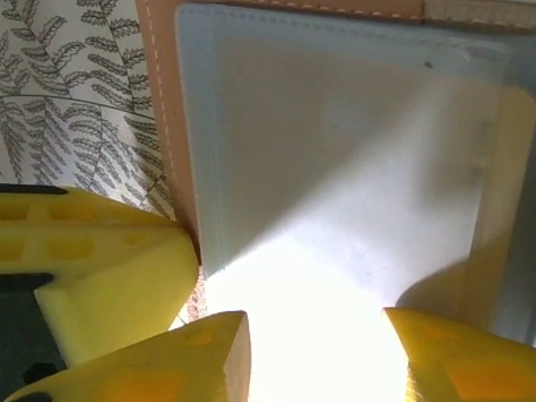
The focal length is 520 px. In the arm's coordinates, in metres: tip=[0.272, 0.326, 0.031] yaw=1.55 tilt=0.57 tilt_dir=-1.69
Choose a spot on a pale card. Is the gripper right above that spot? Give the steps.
Pale card: at (347, 179)
Where the gripper would land: (342, 303)
Error right in the picture ~ 0.000 m
Error up in the picture ~ 0.028 m
Picture right, in the arm's axes = (cos(yaw), sin(yaw)) = (cos(1.55), sin(1.55)) = (0.021, 1.000)
Picture up, in the arm's axes = (-sin(yaw), cos(yaw)) = (-1.000, 0.021)
Move = error right * picture right + error up * picture up = 0.000 * (0.021, 1.000) + 0.028 * (-1.000, 0.021) = (-0.028, 0.001) m
Goal = tip + move = (0.272, 0.326) + (-0.028, 0.001) = (0.244, 0.327) m
Length of the move = sqrt((-0.028)**2 + 0.001**2) = 0.028 m
Lined up (within 0.02 m)? 0.028 >= 0.02, so no
